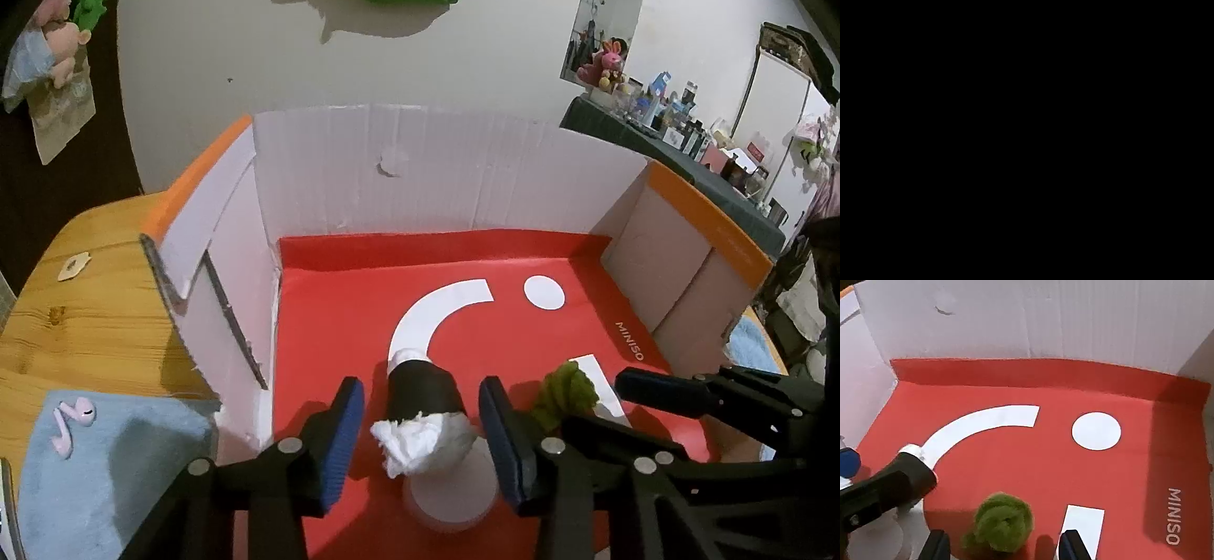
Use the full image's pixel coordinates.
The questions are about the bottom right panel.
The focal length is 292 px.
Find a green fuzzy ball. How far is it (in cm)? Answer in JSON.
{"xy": [1000, 523], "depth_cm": 12.7}
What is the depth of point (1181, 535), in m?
0.13
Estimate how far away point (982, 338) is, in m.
0.20
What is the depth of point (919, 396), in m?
0.24
